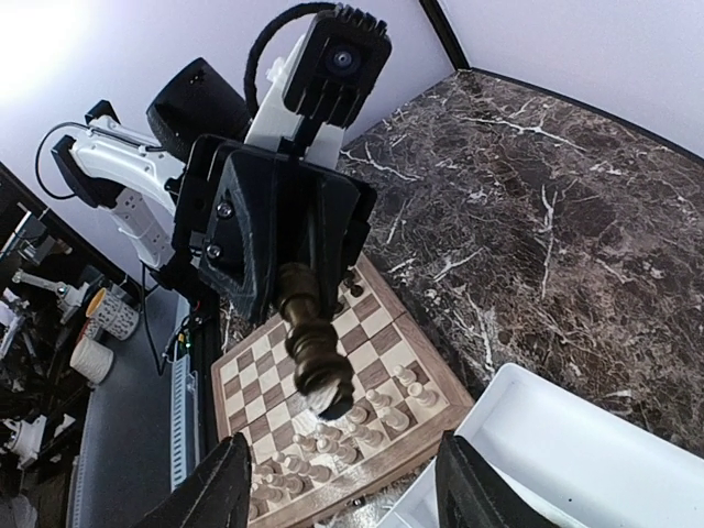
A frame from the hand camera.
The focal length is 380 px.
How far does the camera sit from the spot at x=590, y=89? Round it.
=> roughly 46 centimeters
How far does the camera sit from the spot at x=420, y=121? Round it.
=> roughly 70 centimeters
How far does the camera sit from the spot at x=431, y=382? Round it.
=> roughly 34 centimeters
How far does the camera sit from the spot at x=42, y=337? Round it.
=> roughly 257 centimeters
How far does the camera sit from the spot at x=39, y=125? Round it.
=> roughly 62 centimeters
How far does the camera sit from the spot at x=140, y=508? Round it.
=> roughly 45 centimeters
